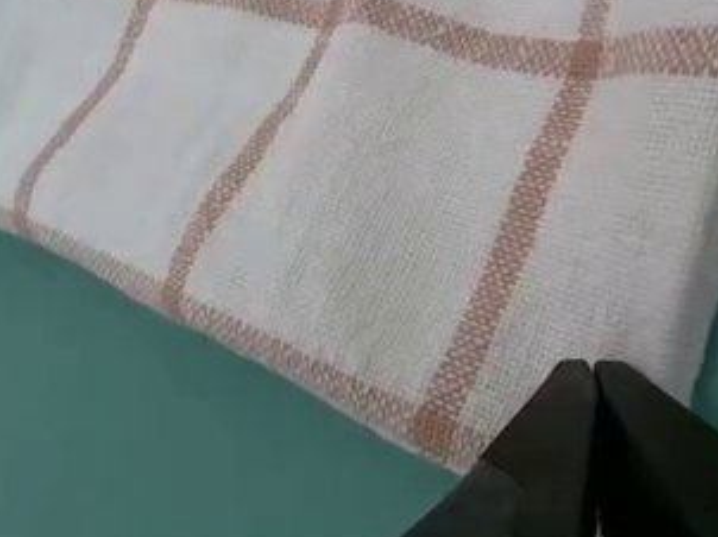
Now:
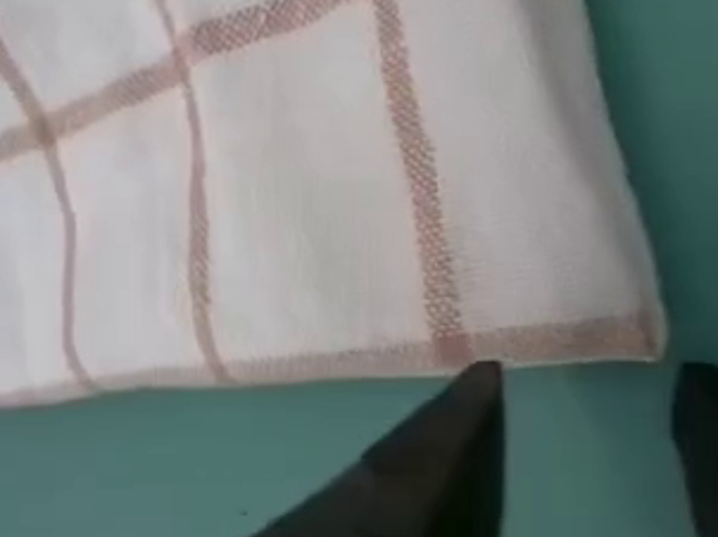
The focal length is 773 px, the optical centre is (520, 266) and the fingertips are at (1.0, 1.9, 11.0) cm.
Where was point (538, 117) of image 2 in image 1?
[666, 299]
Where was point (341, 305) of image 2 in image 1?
[348, 319]
